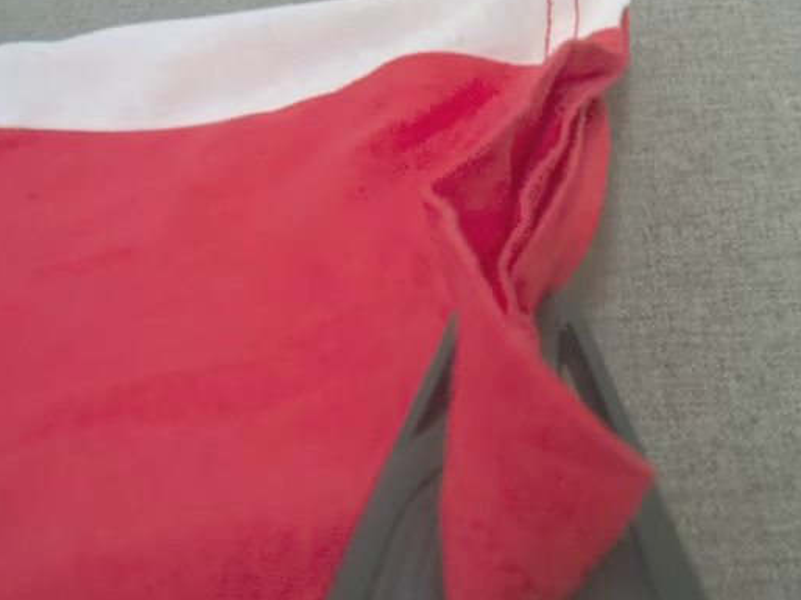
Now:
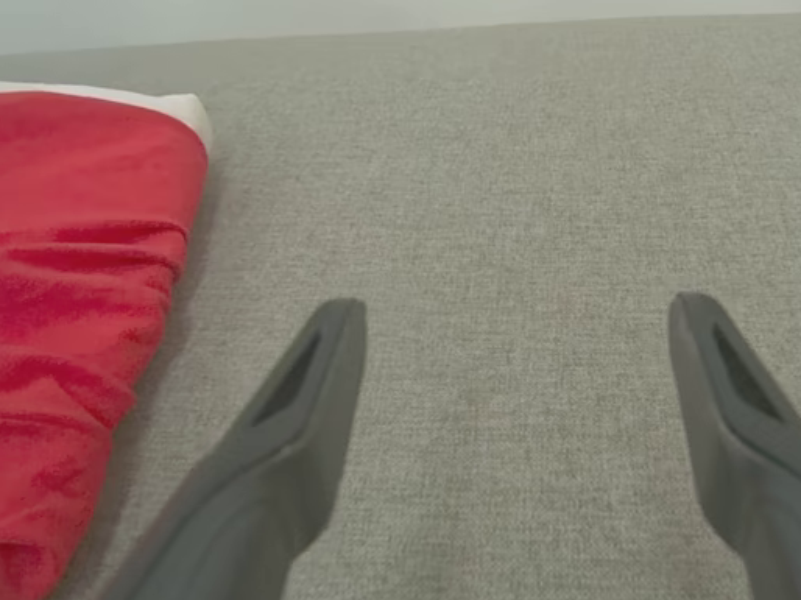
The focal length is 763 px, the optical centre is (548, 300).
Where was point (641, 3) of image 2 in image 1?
out of view
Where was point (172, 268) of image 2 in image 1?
moved
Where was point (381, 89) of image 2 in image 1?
out of view
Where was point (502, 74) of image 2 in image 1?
out of view
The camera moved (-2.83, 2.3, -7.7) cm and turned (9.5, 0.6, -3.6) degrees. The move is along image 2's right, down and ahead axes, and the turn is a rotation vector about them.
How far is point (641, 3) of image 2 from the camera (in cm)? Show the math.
Same point in image 1: out of view, so can't triangulate
Depth by eye ≈ 58.3 cm
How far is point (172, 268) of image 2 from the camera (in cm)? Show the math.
Same point in image 1: it moved, so can't triangulate
Depth by eye ≈ 21.5 cm
